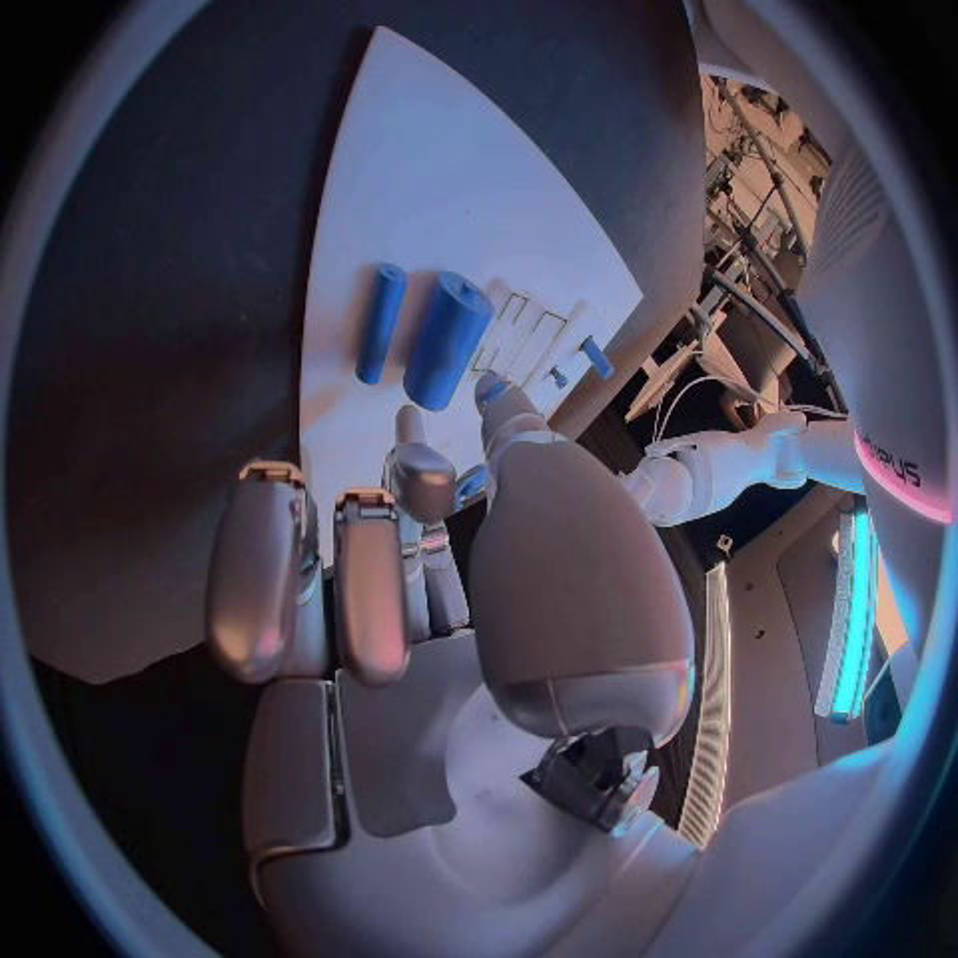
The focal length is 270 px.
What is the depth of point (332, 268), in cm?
8.9
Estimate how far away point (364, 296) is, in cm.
10.8
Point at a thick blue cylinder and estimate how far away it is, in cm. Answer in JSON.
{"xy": [458, 318], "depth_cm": 11.6}
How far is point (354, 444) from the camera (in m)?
0.18
